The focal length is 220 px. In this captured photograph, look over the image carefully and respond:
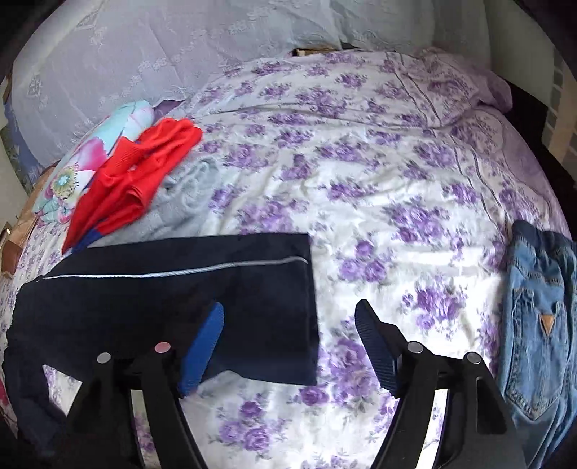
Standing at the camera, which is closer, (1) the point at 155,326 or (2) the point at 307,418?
(2) the point at 307,418

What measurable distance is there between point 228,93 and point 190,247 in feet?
1.316

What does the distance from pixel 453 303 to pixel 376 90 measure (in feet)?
1.356

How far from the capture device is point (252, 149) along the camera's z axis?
0.323 meters

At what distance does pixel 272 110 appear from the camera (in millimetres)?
374

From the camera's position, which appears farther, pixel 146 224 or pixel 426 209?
pixel 426 209

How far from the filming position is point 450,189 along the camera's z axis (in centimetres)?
22.3

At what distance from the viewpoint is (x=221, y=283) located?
0.187 metres

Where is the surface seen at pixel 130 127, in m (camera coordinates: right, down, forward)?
(-0.467, -0.348, 0.456)

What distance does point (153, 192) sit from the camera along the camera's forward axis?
0.550ft

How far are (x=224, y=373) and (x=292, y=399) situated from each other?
5.7cm

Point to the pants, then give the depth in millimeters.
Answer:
[162, 299], 172 millimeters

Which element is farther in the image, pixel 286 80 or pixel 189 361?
pixel 286 80

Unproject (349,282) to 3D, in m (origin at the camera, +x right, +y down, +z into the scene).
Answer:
(0.050, 0.031, 0.180)

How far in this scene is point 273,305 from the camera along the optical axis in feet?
0.566

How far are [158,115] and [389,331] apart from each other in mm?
799

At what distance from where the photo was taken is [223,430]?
12.1 centimetres

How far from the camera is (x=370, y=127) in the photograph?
1.036 ft
